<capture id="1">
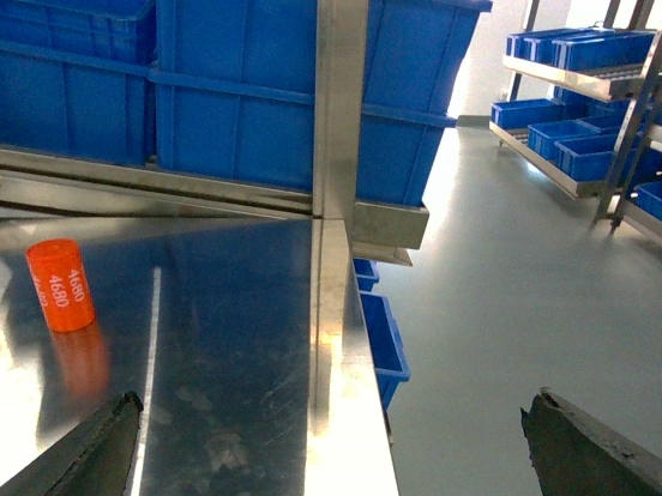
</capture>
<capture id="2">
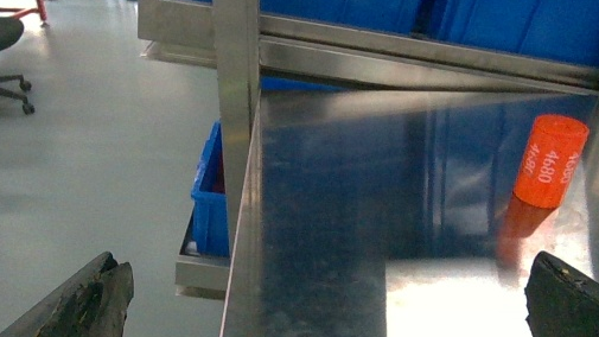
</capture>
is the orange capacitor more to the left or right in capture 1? Left.
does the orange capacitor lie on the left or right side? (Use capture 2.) Right.
